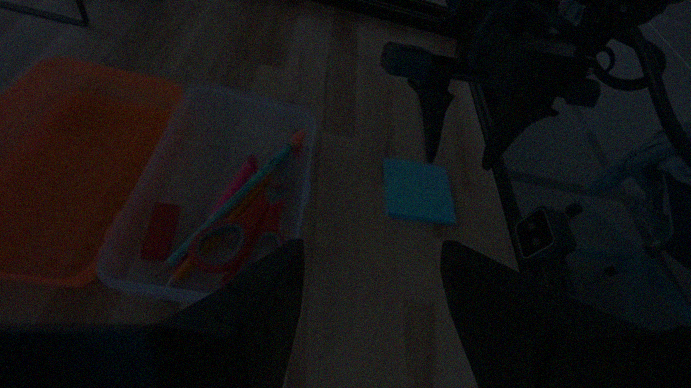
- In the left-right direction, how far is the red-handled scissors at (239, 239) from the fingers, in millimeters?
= 98 to the left
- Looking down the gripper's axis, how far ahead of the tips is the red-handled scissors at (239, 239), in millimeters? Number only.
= 159
